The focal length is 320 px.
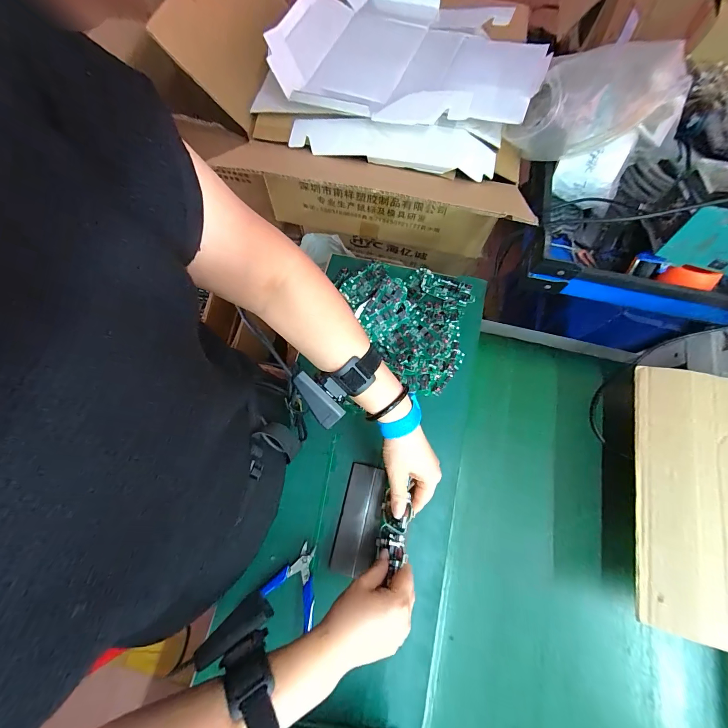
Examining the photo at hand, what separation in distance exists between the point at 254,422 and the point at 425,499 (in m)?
0.217

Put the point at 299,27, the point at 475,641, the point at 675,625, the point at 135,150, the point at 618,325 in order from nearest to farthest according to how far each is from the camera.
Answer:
the point at 135,150, the point at 675,625, the point at 475,641, the point at 299,27, the point at 618,325

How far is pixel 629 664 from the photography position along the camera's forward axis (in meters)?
0.425

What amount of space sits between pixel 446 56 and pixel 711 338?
0.703 m

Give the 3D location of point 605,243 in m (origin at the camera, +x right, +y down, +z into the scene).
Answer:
(0.452, -0.226, 0.605)

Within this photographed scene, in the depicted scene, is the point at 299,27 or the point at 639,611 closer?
the point at 639,611

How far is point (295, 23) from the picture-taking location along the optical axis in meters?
0.593

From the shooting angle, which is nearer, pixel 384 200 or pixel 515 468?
pixel 515 468

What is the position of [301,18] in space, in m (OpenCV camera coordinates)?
(-0.114, -0.630, 0.590)

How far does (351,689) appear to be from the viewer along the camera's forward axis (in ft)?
1.376

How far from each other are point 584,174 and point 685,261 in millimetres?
210

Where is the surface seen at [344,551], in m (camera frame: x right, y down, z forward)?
(-0.028, 0.266, 0.459)

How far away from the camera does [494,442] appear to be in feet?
1.732

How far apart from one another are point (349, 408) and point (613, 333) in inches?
24.28

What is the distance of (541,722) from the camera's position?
0.429 metres

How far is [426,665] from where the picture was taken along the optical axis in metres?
0.414

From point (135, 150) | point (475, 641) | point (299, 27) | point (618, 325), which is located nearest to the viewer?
point (135, 150)

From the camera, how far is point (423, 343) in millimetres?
517

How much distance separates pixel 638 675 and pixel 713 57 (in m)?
1.031

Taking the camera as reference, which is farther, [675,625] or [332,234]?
[332,234]

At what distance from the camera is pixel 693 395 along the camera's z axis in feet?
1.474

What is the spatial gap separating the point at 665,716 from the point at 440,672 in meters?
0.279

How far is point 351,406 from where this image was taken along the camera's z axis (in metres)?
0.519
